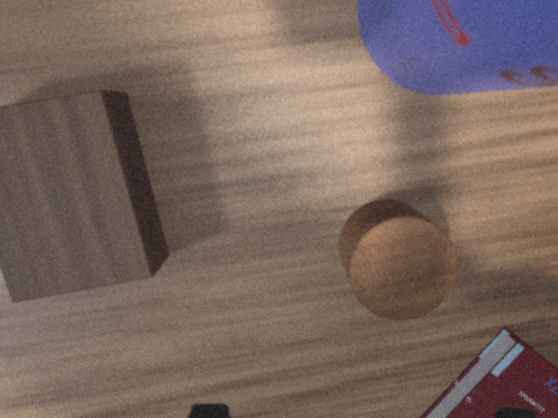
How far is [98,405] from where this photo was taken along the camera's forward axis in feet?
0.60

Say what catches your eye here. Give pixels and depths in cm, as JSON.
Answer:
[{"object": "can", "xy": [553, 0], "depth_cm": 5.4}, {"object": "cylinder", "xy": [397, 260], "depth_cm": 14.0}, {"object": "block", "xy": [62, 193], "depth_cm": 14.2}]

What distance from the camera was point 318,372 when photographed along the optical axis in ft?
0.59

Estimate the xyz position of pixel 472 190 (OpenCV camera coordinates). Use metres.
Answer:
(0.069, -0.006, 0.165)

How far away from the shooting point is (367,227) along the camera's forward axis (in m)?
0.14

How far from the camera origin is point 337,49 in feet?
0.51

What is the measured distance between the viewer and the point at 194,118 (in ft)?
0.53

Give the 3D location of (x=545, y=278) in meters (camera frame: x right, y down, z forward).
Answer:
(0.100, 0.026, 0.171)

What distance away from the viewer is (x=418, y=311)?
144 millimetres

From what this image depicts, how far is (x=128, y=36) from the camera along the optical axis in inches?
6.12

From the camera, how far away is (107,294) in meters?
0.17
